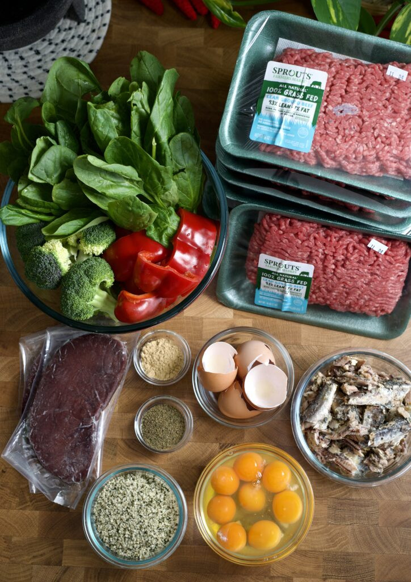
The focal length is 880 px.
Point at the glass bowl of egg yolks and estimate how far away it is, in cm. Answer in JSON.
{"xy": [252, 504], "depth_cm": 96.4}
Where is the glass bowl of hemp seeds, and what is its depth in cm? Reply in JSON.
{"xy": [135, 516], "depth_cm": 97.6}
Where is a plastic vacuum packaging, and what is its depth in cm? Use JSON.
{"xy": [29, 376], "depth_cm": 101.4}
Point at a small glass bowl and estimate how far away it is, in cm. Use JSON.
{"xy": [281, 548], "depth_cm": 96.3}
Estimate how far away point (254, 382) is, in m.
0.95
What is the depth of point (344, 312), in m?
1.01
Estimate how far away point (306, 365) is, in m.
1.01
